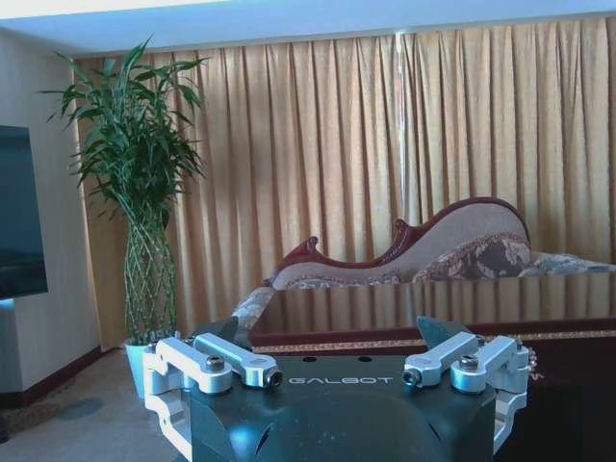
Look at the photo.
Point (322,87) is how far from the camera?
Approx. 2.89 m.
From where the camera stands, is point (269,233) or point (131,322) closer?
Point (131,322).
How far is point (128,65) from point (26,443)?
Approx. 2.05 m.
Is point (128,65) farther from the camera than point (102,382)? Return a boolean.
False
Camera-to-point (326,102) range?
Approx. 2.89 m.
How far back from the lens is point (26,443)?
Approx. 1.91 m.
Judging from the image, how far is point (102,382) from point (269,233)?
Approx. 1.55 m.
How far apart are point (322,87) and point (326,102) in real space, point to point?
Approx. 0.12 m.
